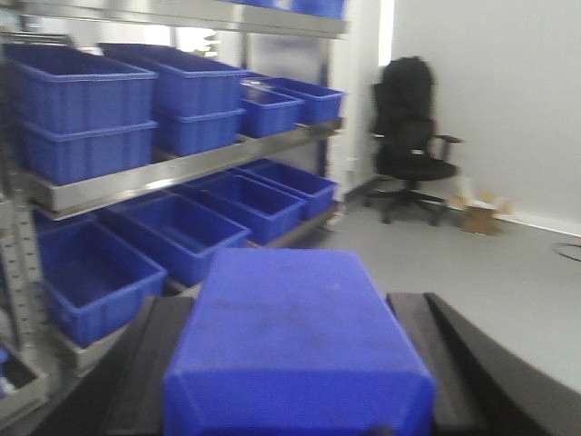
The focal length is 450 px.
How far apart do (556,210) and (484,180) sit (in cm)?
46.4

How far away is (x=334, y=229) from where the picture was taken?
288.6 cm

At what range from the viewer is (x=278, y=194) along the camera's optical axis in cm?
239.4

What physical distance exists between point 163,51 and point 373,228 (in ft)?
5.593

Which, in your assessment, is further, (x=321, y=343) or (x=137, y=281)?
(x=137, y=281)

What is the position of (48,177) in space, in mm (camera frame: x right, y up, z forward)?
(-654, 70, 1239)

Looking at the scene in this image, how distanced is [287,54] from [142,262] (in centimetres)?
164.6

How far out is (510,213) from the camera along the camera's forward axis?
2.838m

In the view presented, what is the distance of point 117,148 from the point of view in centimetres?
133.7

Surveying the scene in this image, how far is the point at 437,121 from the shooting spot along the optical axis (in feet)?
10.541

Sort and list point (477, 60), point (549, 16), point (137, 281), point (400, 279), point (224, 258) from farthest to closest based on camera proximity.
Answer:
point (477, 60), point (549, 16), point (400, 279), point (137, 281), point (224, 258)

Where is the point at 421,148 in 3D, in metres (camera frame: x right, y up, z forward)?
(0.877, 0.366, 3.018)

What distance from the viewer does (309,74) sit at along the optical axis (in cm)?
269.0

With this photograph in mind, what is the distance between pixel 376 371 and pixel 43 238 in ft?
6.164

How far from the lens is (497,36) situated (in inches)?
113.86

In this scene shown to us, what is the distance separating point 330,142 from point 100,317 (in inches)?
68.39

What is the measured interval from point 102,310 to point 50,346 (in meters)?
0.209

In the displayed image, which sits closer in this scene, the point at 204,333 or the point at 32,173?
the point at 204,333

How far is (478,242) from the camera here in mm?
2733

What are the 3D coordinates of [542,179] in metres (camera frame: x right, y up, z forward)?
(1.605, 0.153, 2.903)

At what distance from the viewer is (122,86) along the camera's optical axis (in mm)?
1279

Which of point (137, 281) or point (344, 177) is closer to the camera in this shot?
point (137, 281)

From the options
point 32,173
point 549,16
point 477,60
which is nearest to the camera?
point 32,173
